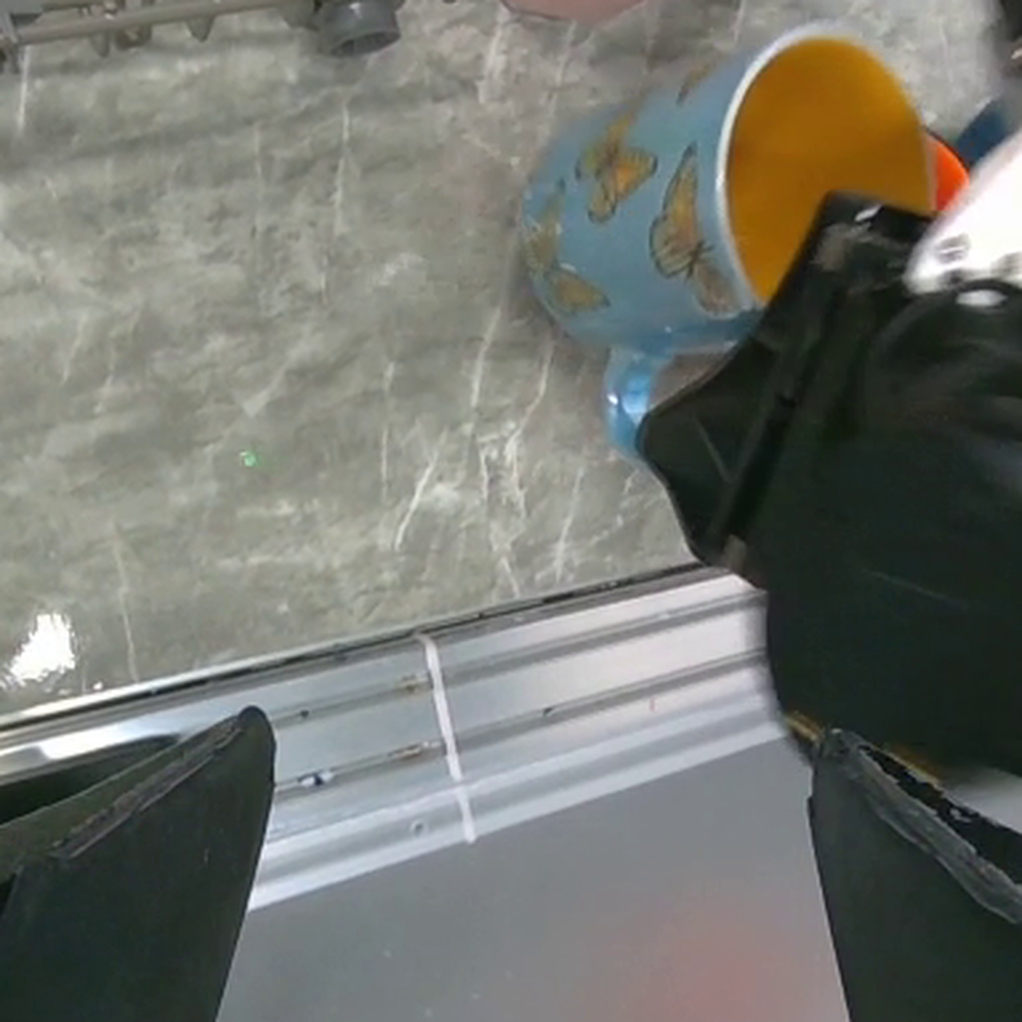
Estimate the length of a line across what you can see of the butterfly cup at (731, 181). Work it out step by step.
True size: about 13.7 cm
Opposite edges: (562, 325), (877, 58)
Apparent size = sqrt((877 - 562)^2 + (325 - 58)^2) = 413 px
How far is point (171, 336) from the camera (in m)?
0.363
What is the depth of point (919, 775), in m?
0.122
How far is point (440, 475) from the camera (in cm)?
41.8
